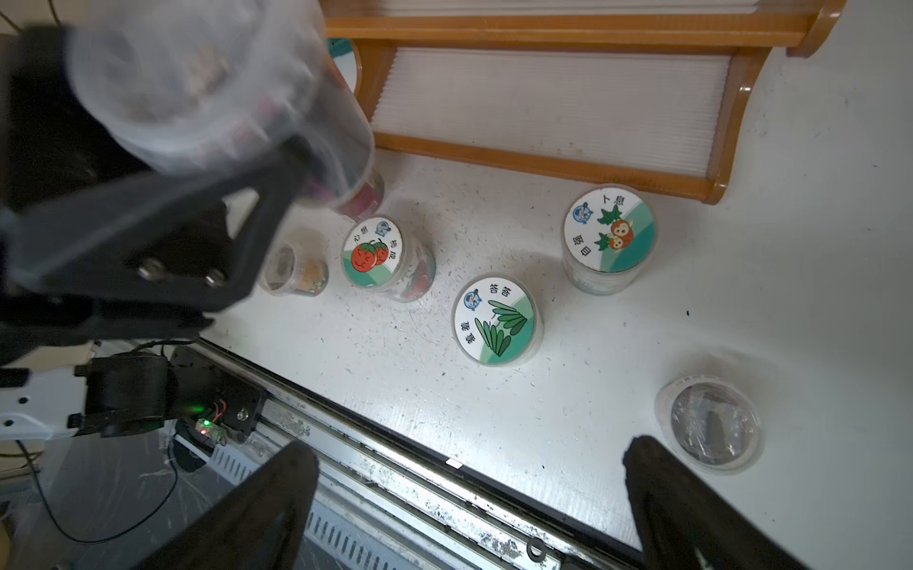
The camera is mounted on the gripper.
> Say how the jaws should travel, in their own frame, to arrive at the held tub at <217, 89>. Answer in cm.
Move 7.1 cm left, 9.2 cm up and 4.0 cm forward.
